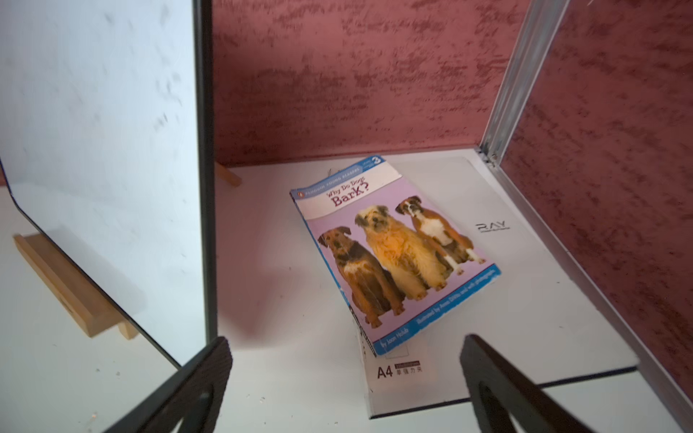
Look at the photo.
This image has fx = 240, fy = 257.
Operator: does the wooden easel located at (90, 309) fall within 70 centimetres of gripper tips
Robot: yes
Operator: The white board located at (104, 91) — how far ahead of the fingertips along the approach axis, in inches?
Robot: Roughly 3.8 inches ahead of the tips.
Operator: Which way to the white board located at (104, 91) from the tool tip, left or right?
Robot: left
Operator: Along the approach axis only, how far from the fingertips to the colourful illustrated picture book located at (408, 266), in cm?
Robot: Around 15.1 centimetres forward.
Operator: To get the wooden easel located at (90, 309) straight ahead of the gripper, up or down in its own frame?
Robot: In the gripper's frame, the vertical direction toward the wooden easel located at (90, 309) is down.
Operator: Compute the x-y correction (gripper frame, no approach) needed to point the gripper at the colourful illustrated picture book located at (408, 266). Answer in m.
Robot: Move the gripper 0.070 metres to the right and 0.080 metres down.
